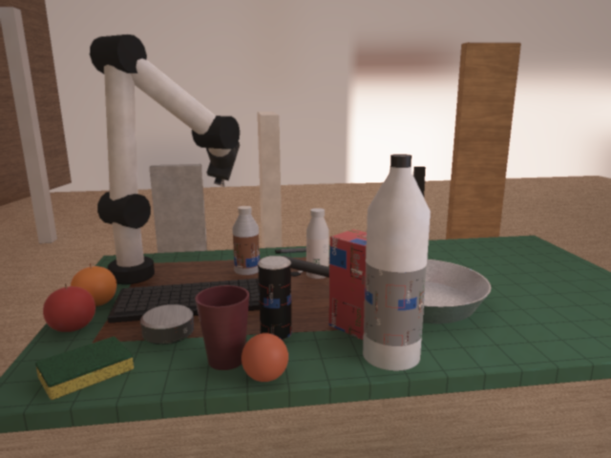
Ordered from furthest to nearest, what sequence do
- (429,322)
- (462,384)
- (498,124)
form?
(498,124) → (429,322) → (462,384)

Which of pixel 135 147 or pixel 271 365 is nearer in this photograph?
pixel 271 365

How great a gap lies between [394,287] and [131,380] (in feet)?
1.31

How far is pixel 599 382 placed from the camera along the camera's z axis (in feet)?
5.64

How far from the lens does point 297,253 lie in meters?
1.20

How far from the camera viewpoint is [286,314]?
0.76 m

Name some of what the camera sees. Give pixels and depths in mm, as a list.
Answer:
- bottle (317, 240): 1011 mm
- cup (223, 324): 664 mm
- can (167, 324): 757 mm

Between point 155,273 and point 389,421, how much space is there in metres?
0.93

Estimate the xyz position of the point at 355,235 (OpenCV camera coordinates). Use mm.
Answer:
(84, 10, 786)

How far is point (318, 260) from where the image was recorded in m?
1.02

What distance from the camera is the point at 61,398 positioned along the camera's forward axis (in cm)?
63.3

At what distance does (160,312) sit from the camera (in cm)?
80.0

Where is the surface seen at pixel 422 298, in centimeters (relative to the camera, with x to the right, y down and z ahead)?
(16.9, 10.0, 67.9)

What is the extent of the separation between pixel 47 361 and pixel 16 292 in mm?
2214

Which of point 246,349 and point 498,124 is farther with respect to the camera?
point 498,124

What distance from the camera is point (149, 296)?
2.981ft

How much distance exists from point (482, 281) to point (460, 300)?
0.06 metres

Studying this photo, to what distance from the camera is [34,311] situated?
2310 mm
